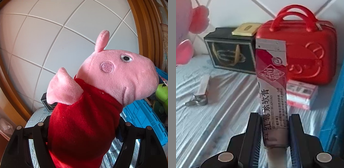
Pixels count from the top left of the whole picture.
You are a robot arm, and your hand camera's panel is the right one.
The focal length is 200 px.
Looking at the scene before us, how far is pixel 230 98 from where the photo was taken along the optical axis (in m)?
0.80

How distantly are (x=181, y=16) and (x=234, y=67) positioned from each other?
748 mm

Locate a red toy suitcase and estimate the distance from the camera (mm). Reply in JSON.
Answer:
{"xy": [304, 48], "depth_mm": 659}

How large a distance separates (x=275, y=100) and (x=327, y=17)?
701 mm

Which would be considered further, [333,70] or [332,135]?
[333,70]

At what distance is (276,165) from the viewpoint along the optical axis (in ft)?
0.40

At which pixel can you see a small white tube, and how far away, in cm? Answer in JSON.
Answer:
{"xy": [205, 84], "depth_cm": 87.6}

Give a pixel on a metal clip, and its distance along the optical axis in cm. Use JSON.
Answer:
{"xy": [197, 101], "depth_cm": 80.7}

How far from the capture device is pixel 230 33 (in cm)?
86.0

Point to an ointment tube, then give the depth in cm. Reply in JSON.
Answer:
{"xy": [272, 86], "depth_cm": 13.7}

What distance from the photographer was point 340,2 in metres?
0.66

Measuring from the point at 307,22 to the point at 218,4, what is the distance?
474mm

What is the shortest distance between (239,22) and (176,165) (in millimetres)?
678

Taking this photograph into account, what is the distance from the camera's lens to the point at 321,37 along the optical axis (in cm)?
61.6

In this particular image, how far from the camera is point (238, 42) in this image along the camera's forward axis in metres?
0.80

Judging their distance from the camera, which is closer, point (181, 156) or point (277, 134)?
point (277, 134)

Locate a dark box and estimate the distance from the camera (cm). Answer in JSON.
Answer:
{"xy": [229, 54], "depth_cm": 87.3}

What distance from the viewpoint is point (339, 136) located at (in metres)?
0.27

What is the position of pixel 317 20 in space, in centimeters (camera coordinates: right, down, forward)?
(20.8, -23.0, 67.4)

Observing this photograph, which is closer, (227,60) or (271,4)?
(271,4)

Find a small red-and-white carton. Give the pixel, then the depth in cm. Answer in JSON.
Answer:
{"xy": [301, 94], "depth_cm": 67.3}

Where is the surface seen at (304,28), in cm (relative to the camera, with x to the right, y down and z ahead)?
(15.3, -19.1, 65.1)

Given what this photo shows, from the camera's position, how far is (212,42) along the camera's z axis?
87.1 centimetres
